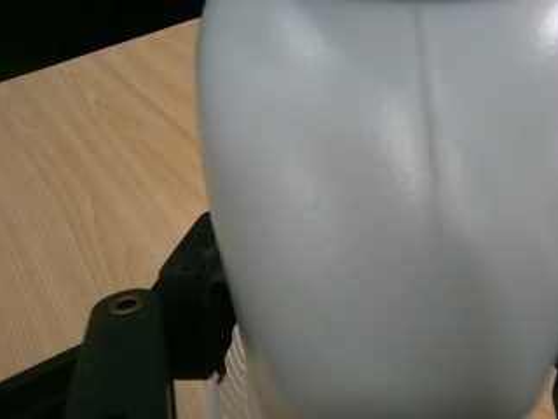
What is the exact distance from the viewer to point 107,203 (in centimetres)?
30.8

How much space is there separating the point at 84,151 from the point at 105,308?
322 millimetres

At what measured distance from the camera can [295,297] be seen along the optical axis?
5.5cm

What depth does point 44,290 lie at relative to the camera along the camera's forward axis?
0.260 meters

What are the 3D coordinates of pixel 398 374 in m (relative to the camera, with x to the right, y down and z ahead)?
(0.018, 0.025, 0.055)

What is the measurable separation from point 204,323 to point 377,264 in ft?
0.129

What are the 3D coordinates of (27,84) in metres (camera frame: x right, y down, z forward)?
(-0.272, -0.135, 0.431)

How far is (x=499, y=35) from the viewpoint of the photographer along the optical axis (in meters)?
0.053

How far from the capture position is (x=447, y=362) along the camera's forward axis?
54mm

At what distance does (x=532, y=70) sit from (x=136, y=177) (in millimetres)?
315

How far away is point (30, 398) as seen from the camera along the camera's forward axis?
70 mm

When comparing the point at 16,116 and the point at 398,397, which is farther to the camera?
the point at 16,116

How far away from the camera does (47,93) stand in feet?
1.370

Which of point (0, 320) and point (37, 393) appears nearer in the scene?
point (37, 393)

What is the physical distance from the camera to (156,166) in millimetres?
333

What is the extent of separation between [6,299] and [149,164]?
0.140 m

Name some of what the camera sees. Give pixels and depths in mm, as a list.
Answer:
- white bottle [403, 201]: 51 mm
